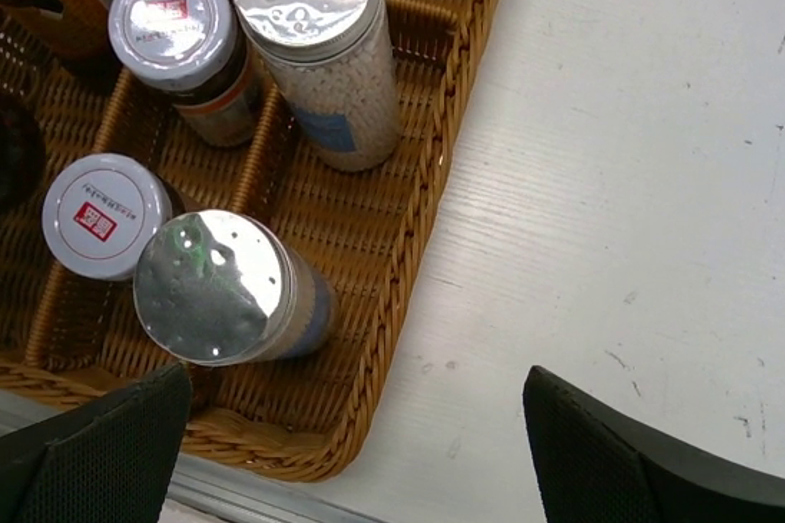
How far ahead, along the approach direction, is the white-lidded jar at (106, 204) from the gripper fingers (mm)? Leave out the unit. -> 129
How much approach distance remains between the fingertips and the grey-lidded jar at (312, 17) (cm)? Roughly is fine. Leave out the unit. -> 14
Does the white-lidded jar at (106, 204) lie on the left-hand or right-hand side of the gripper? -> left
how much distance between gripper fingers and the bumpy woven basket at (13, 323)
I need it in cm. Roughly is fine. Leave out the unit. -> 32
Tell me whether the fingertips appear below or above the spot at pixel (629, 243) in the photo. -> below
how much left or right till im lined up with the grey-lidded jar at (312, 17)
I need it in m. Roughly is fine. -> left by 0.02
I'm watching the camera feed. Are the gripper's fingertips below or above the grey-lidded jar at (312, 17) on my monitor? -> below
